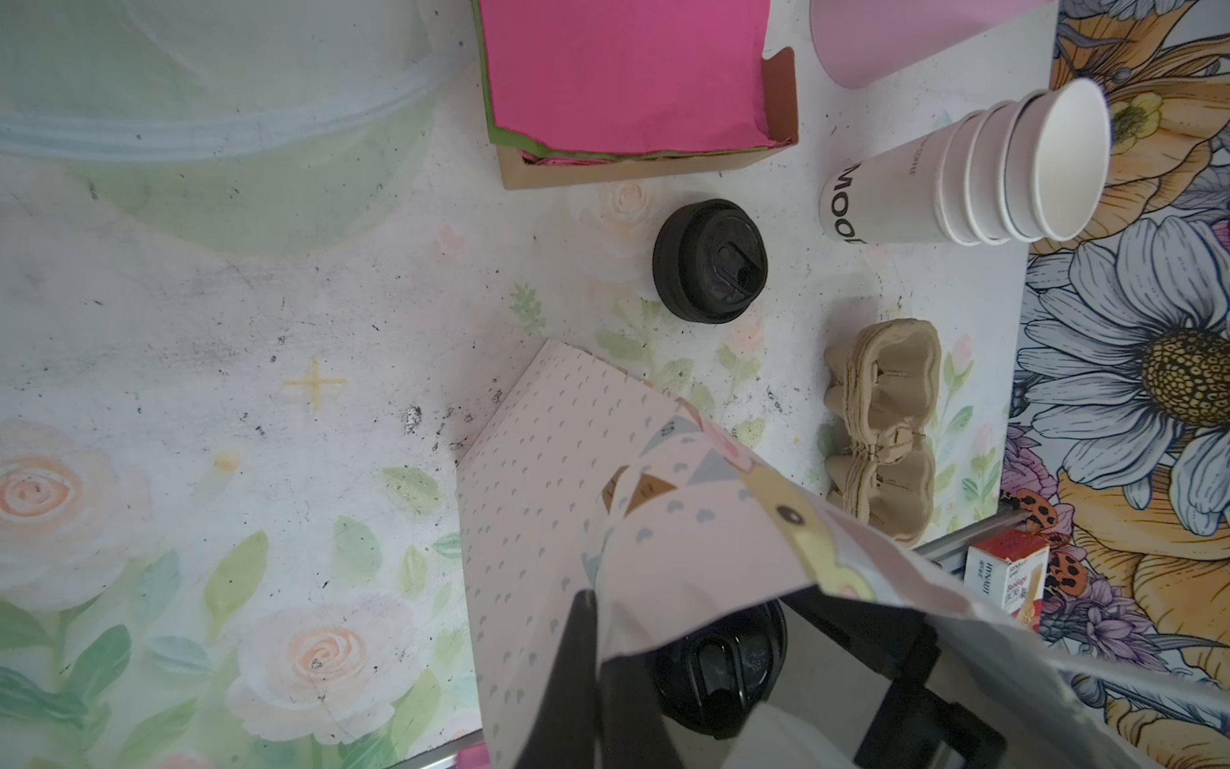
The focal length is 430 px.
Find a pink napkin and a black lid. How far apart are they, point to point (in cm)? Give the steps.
Pink napkin: pixel (612, 75), depth ~ 26.8 cm
Black lid: pixel (711, 260), depth ~ 32.1 cm
Gap in the image plane ~ 12.0 cm
Depth gap = 32.1 - 26.8 = 5.3 cm
Distance = sqrt(gap in the image plane**2 + depth gap**2) = sqrt(12.0**2 + 5.3**2) = 13.1 cm
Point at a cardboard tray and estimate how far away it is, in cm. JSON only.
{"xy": [523, 177], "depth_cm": 27.1}
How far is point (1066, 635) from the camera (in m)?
0.628
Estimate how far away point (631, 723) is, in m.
0.061
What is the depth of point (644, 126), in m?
0.281
